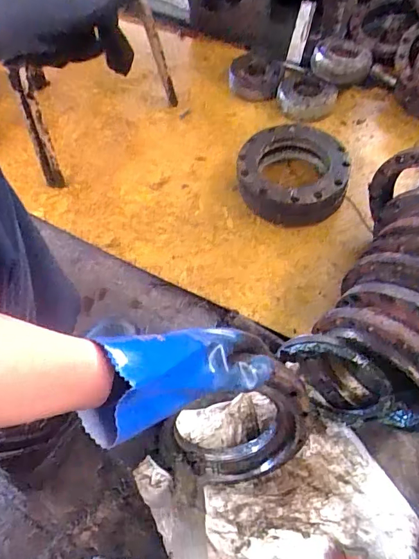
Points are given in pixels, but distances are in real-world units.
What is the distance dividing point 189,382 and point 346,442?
0.977 feet

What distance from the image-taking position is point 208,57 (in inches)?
42.17

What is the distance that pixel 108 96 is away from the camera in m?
1.01

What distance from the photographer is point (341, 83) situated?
37.21 inches

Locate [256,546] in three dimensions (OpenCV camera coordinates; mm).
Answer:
(56, 323, 528)

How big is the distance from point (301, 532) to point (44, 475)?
34.3 cm

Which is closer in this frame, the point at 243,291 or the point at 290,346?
the point at 290,346

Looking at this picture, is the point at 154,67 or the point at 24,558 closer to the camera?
the point at 24,558

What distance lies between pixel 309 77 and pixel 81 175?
0.53 m

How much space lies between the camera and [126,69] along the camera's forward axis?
3.117 feet

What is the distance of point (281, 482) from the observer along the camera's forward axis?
566 millimetres

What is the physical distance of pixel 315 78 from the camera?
94.0cm

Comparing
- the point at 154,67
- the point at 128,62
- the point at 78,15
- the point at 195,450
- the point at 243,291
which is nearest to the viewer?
the point at 195,450

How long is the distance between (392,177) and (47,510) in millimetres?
709

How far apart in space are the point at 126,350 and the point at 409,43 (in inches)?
36.96

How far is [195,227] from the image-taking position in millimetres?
812

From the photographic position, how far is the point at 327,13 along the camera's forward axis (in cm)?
95.8

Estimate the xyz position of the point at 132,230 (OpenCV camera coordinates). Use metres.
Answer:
(-0.142, -0.090, 0.806)

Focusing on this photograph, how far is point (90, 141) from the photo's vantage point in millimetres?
945

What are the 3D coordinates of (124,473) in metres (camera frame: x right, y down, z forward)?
(-0.117, 0.266, 0.597)

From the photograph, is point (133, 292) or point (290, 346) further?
point (133, 292)

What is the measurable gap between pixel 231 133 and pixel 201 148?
0.07m

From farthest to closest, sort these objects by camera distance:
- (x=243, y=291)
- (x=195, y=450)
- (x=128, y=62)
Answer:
1. (x=128, y=62)
2. (x=243, y=291)
3. (x=195, y=450)
